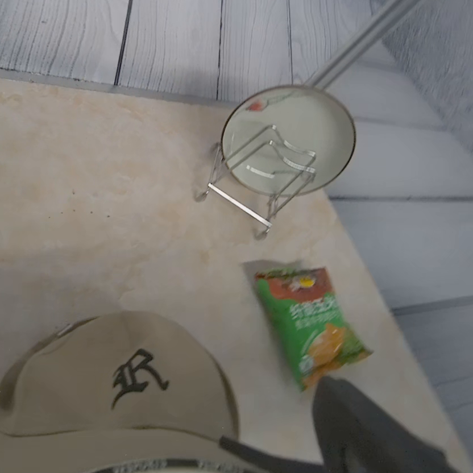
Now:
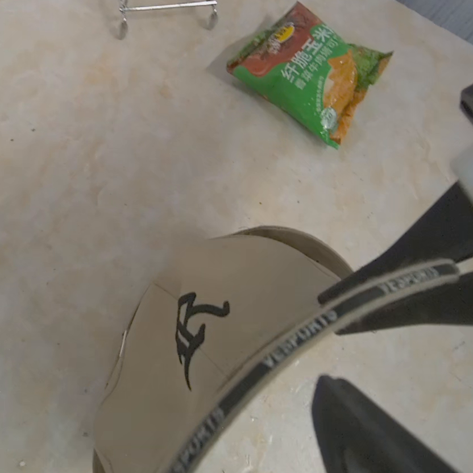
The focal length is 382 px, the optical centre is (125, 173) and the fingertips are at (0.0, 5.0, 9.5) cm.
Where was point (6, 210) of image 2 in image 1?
[60, 255]
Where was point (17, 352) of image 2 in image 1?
[8, 360]
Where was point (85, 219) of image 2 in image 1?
[106, 302]
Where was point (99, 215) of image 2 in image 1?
[116, 307]
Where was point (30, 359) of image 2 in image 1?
[14, 372]
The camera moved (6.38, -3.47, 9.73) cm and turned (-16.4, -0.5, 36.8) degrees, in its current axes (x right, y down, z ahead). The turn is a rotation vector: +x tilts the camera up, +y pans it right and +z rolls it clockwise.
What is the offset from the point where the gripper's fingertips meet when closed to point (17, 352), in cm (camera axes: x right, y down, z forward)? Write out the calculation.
Match in image 1: (8, 360)
Lens distortion: small, but non-square pixels can throw off triangulation
Estimated depth ≈ 28.8 cm
Right of the camera ≈ -8.2 cm
Down from the camera ≈ 12.6 cm
Offset = (right, down, depth) − fingertips = (-8.2, 12.6, 28.8) − (0.0, 5.0, 9.5) = (-8.2, 7.6, 19.3) cm
Between the fingers? no
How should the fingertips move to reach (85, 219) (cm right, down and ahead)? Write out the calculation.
Match in image 1: (106, 302)
Lens distortion: small, but non-square pixels can throw off triangulation
Estimated depth ≈ 34.0 cm
Right of the camera ≈ -3.6 cm
Down from the camera ≈ 3.8 cm
Offset = (right, down, depth) − fingertips = (-3.6, 3.8, 34.0) − (0.0, 5.0, 9.5) = (-3.6, -1.2, 24.5) cm
Between the fingers? no
